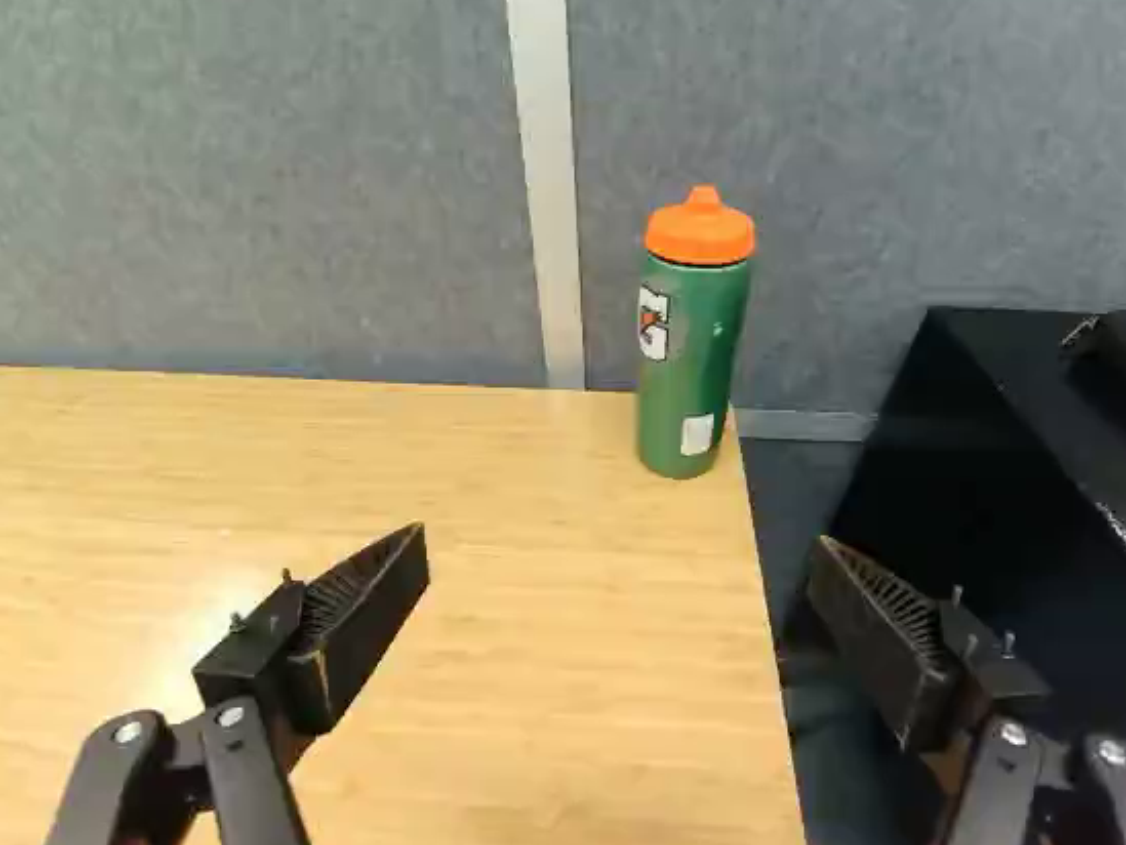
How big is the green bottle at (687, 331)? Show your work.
Actual size ≈ 22.1 cm
Endpoints: (668, 477), (707, 184)
Apparent size = √((707 - 668)² + (477 - 184)²) = 296 px
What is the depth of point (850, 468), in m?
0.600
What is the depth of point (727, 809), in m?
0.251
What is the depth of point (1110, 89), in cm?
34.4
